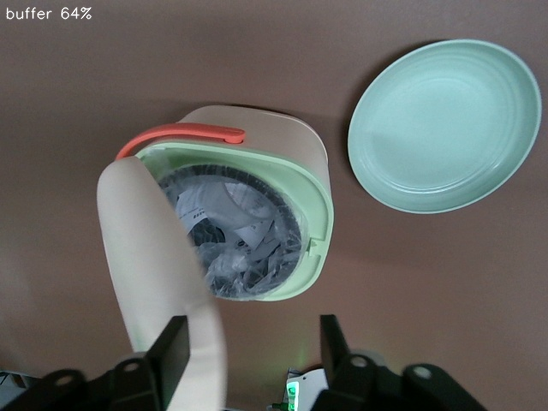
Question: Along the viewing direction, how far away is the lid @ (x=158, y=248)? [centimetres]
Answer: 18.3 centimetres

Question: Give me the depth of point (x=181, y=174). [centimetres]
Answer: 26.5 centimetres

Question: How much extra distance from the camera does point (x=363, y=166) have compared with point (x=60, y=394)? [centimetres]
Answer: 31.6 centimetres

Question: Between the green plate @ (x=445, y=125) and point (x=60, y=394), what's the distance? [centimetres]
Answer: 41.0 centimetres

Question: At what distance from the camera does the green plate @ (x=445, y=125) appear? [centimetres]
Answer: 37.8 centimetres

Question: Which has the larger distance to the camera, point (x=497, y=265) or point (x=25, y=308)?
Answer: point (x=25, y=308)

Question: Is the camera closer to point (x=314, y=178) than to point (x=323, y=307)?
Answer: yes

